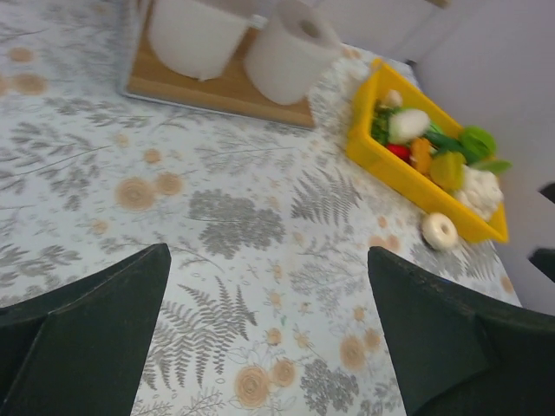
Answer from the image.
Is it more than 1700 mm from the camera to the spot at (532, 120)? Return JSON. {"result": false}
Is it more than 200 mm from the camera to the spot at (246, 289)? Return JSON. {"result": true}
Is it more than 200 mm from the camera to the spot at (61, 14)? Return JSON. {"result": true}
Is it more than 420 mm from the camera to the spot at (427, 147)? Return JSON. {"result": true}
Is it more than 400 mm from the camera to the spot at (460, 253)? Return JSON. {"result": true}
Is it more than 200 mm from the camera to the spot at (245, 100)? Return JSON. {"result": true}
